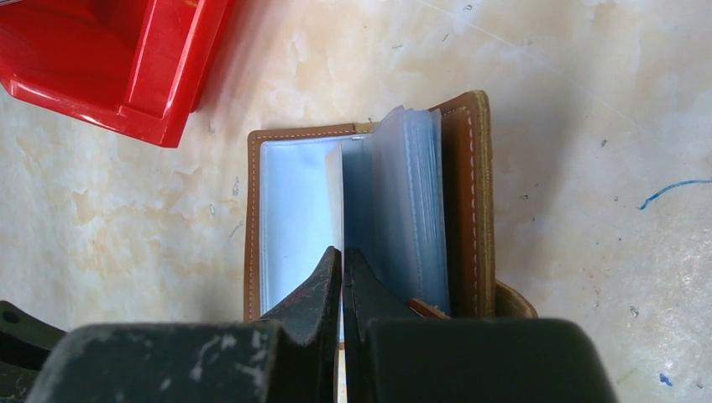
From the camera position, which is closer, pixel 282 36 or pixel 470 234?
pixel 470 234

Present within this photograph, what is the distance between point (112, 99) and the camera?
0.565 feet

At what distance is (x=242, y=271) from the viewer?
0.21m

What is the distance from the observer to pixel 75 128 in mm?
294

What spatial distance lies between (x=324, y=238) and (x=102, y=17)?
23.6 centimetres

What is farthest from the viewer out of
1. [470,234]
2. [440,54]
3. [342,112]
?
[342,112]

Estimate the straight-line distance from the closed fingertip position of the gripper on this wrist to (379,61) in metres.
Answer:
0.08

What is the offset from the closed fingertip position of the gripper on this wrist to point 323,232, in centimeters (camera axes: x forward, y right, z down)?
(1.7, -1.1, -0.8)

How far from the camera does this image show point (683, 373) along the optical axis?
0.11 m

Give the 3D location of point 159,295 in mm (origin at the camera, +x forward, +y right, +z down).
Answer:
(254, -139, 64)

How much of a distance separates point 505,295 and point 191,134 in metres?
0.19

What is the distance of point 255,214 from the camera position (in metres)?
0.18

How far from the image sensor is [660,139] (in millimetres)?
107

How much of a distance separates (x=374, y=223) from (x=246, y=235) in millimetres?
76

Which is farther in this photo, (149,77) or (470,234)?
(149,77)

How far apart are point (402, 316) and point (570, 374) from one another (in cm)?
5.1

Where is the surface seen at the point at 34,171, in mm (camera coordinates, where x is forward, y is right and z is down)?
(347, -311, -31)

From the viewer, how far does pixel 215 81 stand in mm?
203

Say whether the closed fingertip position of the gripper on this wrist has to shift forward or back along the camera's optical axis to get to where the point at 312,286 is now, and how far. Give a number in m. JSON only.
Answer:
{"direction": "back", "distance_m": 0.049}

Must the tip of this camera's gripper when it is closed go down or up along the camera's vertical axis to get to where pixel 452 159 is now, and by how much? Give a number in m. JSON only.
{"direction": "up", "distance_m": 0.035}

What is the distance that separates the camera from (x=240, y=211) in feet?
0.66

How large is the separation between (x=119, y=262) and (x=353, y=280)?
0.25m

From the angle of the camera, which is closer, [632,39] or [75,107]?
[632,39]

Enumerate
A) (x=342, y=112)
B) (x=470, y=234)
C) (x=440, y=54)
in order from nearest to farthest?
(x=470, y=234) < (x=440, y=54) < (x=342, y=112)

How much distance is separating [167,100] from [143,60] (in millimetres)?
19

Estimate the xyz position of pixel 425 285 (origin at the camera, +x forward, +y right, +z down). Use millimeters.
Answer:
(109, 21, 25)

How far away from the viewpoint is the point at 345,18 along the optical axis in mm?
157
